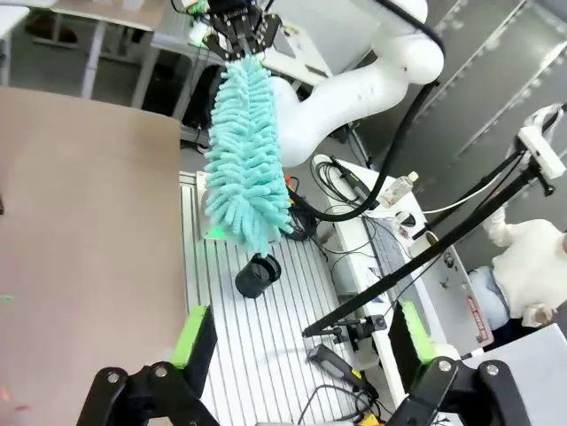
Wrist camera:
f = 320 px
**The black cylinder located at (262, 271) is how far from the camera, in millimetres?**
668 mm.

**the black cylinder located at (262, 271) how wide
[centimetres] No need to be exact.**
7 cm.

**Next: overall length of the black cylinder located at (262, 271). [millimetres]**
104 mm.

